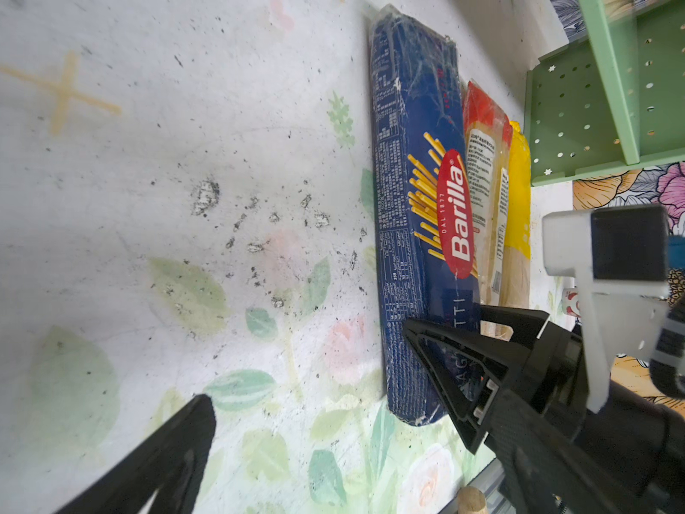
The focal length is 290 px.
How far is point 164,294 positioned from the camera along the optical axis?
136 mm

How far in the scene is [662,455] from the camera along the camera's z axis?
0.415 feet

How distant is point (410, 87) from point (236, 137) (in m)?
0.122

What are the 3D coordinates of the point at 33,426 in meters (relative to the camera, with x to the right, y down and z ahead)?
(-0.111, 0.057, 0.112)

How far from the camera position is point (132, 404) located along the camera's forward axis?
12.9 cm

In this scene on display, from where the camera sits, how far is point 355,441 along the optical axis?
208mm

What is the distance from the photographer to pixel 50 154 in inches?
4.46

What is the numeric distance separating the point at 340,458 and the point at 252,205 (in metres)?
0.165

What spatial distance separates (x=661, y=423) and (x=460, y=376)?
3.73 inches

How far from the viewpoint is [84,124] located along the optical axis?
0.119m

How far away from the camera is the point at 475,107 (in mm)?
285

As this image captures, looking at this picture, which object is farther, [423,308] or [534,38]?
[534,38]

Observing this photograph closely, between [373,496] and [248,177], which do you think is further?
[373,496]

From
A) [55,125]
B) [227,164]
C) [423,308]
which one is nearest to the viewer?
[55,125]

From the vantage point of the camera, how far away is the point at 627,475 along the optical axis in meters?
0.129

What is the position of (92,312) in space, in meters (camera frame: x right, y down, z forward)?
(-0.099, 0.021, 0.121)

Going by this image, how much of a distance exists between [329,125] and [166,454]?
180mm

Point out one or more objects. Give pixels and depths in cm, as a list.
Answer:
- dark blue Barilla box [418,222]: 19.9 cm
- yellow bag [519,200]: 32.9 cm
